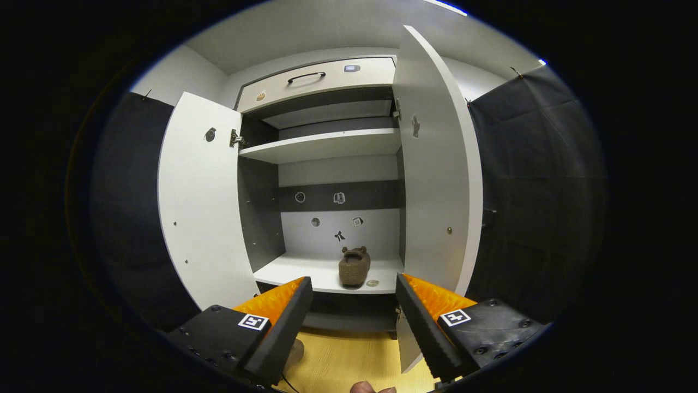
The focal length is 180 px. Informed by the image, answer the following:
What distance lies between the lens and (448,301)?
3.21 inches

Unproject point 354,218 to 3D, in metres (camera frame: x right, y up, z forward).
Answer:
(0.019, -0.081, 0.701)

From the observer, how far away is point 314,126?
667mm

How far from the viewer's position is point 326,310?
54.3cm

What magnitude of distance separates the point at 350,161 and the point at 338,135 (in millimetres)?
280

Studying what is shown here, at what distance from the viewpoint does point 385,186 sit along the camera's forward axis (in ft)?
2.212

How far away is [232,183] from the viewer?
1.384 ft

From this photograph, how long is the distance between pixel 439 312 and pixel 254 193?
0.620 metres

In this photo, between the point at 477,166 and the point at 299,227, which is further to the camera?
the point at 299,227

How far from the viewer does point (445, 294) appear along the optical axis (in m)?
0.091

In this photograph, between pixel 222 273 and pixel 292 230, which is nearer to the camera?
pixel 222 273

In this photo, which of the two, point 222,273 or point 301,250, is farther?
point 301,250

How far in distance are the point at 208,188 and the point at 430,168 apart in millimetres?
474

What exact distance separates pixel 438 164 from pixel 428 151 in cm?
4.1

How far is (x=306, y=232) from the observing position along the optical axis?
0.735m

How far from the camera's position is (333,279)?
500 millimetres

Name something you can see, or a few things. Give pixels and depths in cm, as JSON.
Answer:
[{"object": "handle", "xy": [307, 76], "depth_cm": 37.5}, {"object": "shoe", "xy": [354, 267], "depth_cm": 44.7}, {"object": "higher shelf", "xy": [322, 144], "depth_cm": 48.1}]

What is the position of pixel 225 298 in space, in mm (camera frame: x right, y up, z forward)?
(-346, -308, 318)
